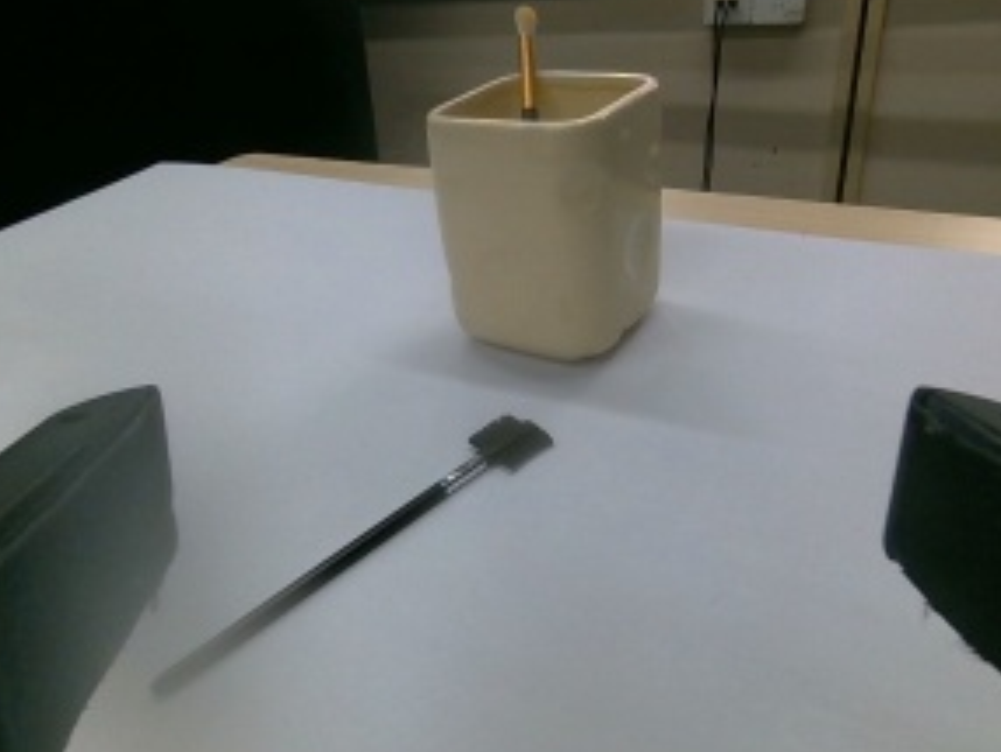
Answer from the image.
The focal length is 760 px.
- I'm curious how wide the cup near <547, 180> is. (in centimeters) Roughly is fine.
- Around 10 centimeters
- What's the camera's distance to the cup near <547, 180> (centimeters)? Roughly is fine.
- Around 29 centimeters
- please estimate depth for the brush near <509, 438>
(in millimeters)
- Around 301 millimeters
